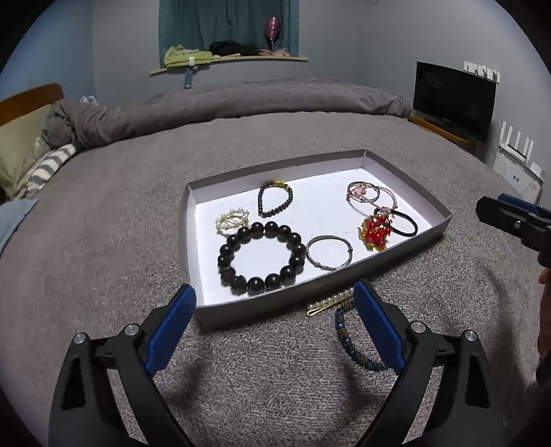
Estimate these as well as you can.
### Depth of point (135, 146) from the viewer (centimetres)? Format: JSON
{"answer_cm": 51.9}

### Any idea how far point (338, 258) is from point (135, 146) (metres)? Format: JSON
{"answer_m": 0.652}

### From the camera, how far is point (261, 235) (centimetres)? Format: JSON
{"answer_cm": 22.6}

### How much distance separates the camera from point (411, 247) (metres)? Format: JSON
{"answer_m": 0.179}

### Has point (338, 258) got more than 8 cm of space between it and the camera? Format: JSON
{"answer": true}

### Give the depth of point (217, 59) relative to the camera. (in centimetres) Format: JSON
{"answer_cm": 151.3}

